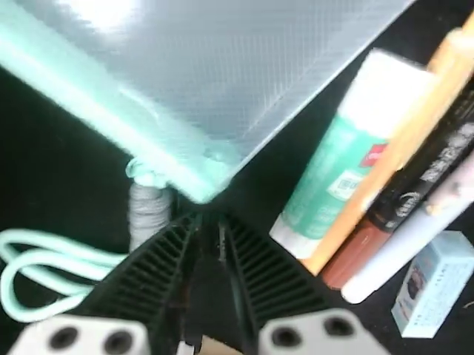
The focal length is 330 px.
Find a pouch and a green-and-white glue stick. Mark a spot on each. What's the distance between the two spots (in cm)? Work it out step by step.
Pouch: at (244, 74), depth ≈ 11.0 cm
Green-and-white glue stick: at (333, 174), depth ≈ 11.0 cm
Offset across the image ≈ 4.4 cm
Depth offset = 11.0 - 11.0 = 0.0 cm
Straight-line distance = √(offset across the image² + depth offset²) = √(4.4² + 0.0²) = 4.4 cm
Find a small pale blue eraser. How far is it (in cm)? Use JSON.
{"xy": [429, 284], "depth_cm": 14.0}
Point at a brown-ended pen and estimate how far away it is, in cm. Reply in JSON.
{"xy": [355, 259], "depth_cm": 13.7}
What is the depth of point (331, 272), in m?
0.14
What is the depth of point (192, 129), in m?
0.12
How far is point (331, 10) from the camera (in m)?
0.10
